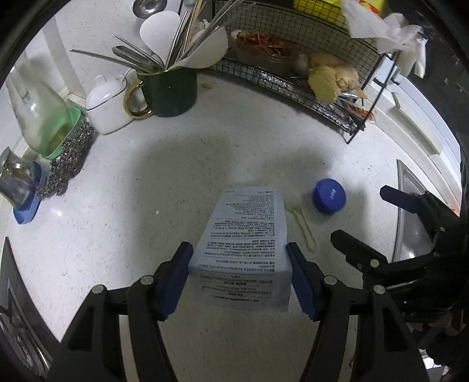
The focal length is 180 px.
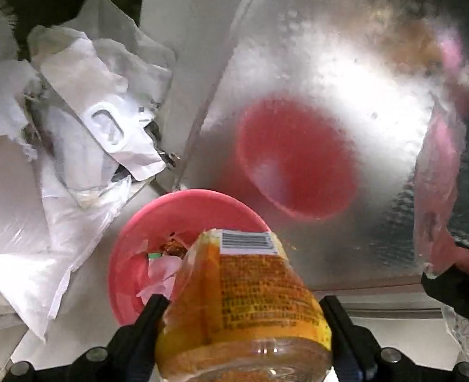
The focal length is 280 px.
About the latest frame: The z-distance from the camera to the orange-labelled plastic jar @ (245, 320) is 0.071m.
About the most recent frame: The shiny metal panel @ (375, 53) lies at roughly 0.135m from the camera.
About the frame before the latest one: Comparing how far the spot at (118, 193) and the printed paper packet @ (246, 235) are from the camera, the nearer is the printed paper packet @ (246, 235).
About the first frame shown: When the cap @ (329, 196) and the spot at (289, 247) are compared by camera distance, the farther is the cap @ (329, 196).
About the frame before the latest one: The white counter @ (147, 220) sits 0.178m from the camera.
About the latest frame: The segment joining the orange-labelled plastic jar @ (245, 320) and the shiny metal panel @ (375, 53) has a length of 0.155m.
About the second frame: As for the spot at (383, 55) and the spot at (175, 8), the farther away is the spot at (175, 8).
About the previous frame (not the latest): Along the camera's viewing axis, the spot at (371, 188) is 0.218m out.
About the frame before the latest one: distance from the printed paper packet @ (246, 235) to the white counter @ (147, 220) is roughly 0.117m
